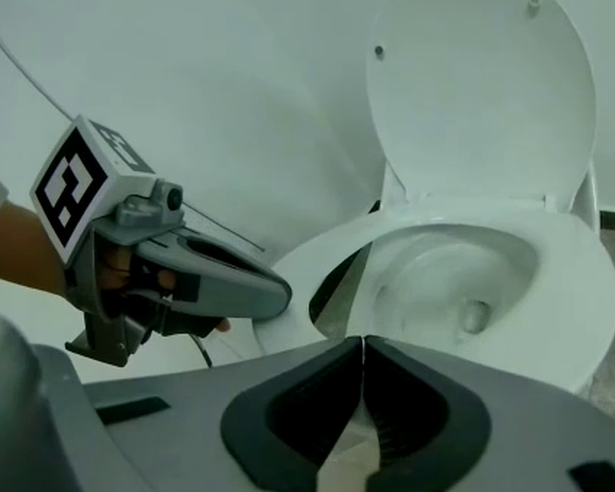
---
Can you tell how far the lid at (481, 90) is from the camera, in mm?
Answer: 204 millimetres
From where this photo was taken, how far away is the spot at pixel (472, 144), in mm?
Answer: 270 millimetres
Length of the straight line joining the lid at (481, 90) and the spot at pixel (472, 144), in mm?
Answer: 92 millimetres
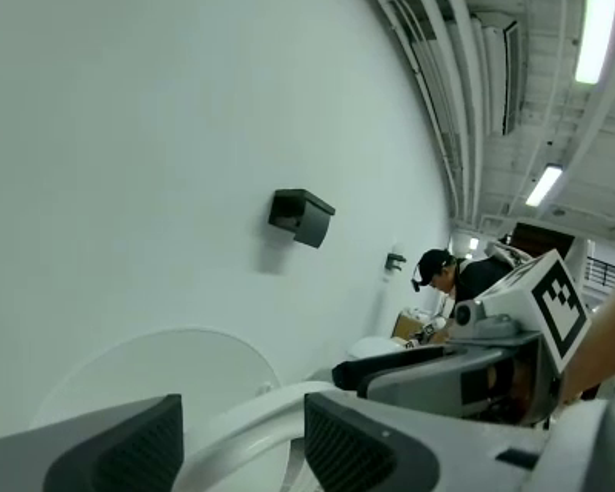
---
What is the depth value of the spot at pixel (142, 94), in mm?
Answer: 346 millimetres
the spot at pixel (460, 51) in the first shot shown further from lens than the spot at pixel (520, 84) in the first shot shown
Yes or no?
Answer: yes
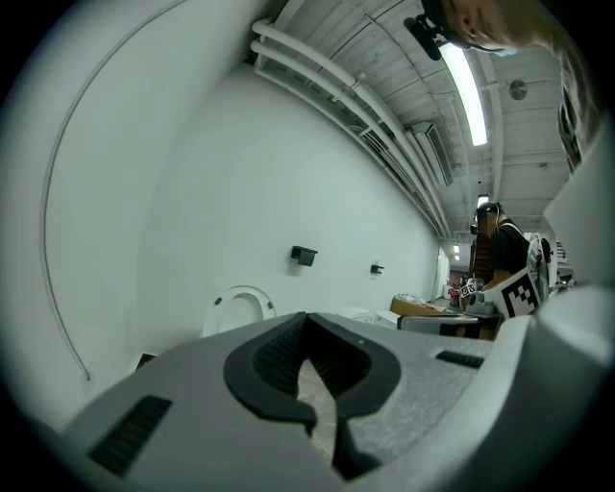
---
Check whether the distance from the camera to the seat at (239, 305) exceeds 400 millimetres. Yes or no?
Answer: yes
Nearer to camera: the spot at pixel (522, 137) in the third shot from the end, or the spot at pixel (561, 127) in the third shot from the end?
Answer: the spot at pixel (561, 127) in the third shot from the end
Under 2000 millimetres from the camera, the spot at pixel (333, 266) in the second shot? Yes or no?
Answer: yes
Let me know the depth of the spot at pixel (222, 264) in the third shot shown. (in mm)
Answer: 866 millimetres
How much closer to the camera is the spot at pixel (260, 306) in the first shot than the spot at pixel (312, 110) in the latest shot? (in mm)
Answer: 1017 millimetres
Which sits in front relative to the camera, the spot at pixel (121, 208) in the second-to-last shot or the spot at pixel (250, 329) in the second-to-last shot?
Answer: the spot at pixel (121, 208) in the second-to-last shot
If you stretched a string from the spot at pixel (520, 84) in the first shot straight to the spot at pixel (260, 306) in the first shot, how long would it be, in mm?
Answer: 402 millimetres
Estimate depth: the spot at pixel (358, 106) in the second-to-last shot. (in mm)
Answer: 1031 millimetres
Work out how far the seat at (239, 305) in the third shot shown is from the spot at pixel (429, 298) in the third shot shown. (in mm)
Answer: 6011 millimetres
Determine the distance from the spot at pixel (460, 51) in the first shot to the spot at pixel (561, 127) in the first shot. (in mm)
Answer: 184 millimetres
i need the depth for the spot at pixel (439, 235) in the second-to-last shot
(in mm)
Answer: 3710 millimetres
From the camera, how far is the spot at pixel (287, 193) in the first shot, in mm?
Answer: 860 millimetres
